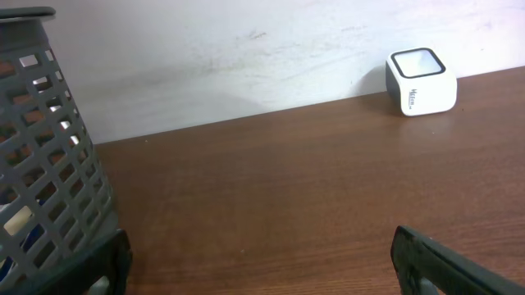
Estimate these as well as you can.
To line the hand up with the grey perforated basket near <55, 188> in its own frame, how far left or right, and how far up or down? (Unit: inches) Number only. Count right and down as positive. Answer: (-9, 4)
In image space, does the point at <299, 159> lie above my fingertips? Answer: yes
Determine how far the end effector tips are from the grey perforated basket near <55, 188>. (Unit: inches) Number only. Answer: 12
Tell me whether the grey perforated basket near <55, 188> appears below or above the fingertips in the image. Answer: above
